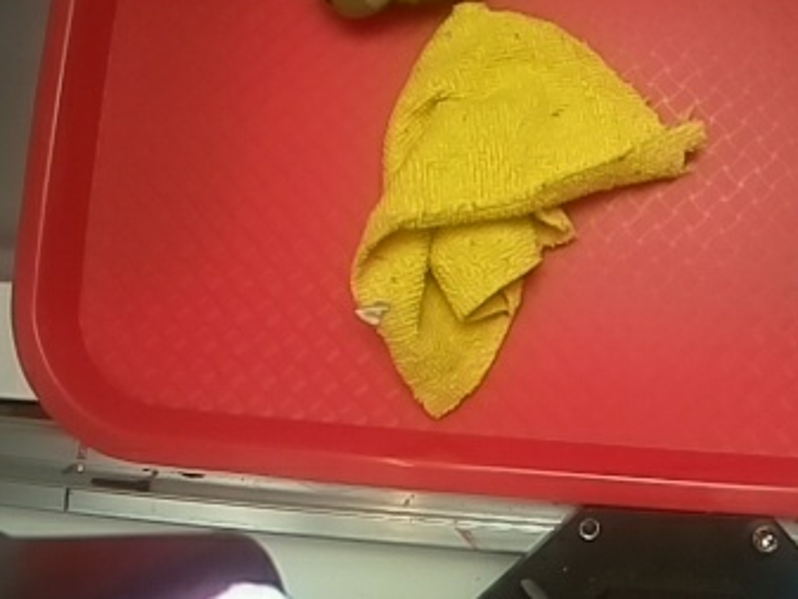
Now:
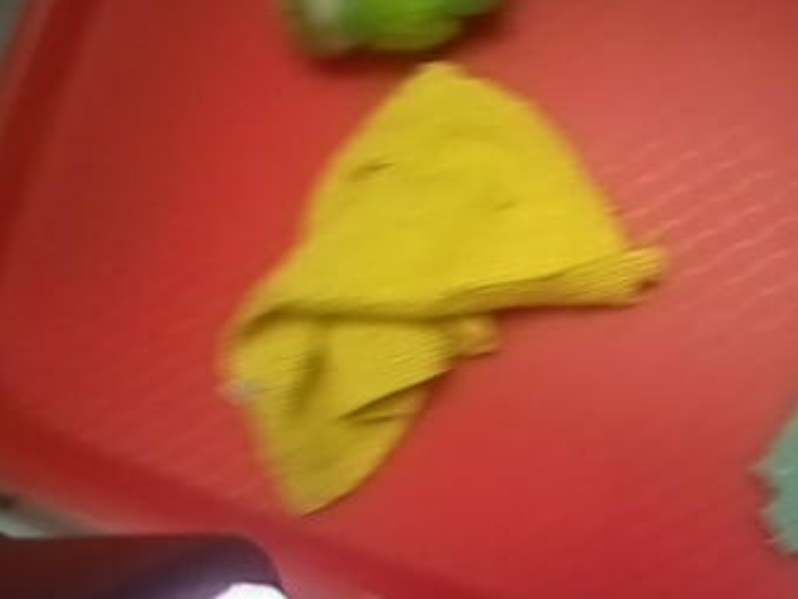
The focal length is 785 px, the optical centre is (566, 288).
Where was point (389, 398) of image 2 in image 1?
[498, 294]
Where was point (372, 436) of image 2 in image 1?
[486, 334]
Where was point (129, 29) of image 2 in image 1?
[157, 29]
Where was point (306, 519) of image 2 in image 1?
[445, 419]
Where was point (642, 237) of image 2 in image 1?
[676, 118]
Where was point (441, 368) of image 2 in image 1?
[535, 260]
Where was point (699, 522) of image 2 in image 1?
[776, 344]
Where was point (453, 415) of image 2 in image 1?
[548, 304]
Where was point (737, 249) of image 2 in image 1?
[755, 113]
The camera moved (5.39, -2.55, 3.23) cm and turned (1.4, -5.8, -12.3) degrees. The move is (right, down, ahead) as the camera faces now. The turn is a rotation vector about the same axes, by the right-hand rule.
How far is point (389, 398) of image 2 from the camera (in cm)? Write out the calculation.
In image 1: (498, 294)
Lens distortion: small
Corrected for the turn = (498, 294) rotated by (-1.4, 5.8, 12.3) degrees = (575, 307)
Shift in x = 575 - 389 = 186 px
Pixels from centre = 575 - 566 = 9 px
Depth = (focal length * move right - pixels from centre * move ahead) / shift = (785 * 5.39 - 9 * 3.23) / 186 = (4231.15 - 29.07) / 186 = 4202.08 / 186 = 22.6 cm
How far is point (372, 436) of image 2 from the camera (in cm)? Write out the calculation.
In image 1: (486, 334)
Lens distortion: small
Corrected for the turn = (486, 334) rotated by (-1.4, 5.8, 12.3) degrees = (555, 343)
Shift in x = 555 - 372 = 183 px
Pixels from centre = 555 - 566 = -11 px
Depth = (focal length * move right - pixels from centre * move ahead) / shift = (785 * 5.39 - (-11) * 3.23) / 183 = (4231.15 - (-35.53)) / 183 = 4266.68 / 183 = 23.3 cm
